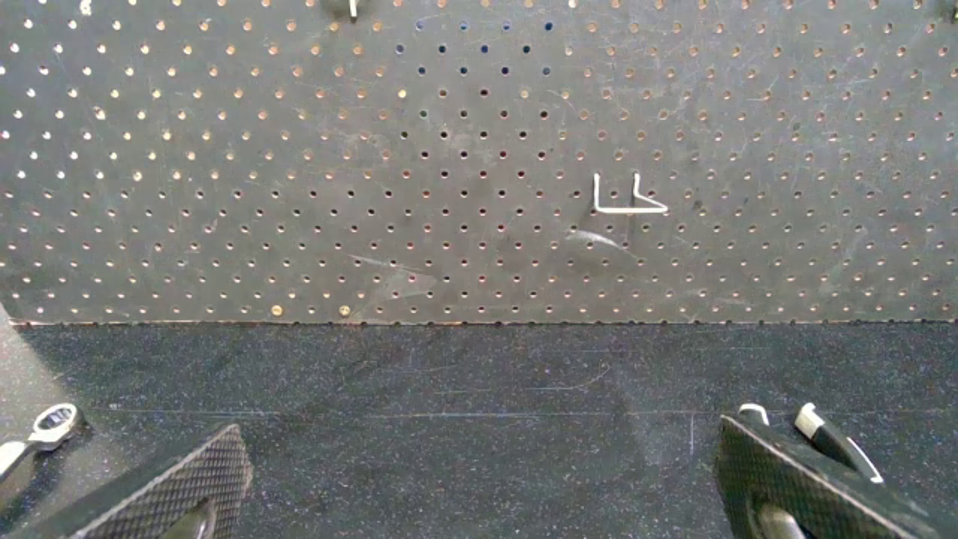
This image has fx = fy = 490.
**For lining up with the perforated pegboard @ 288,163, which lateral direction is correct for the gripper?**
left

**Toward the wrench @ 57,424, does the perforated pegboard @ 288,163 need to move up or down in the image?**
down

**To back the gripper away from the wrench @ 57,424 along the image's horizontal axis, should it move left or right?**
right

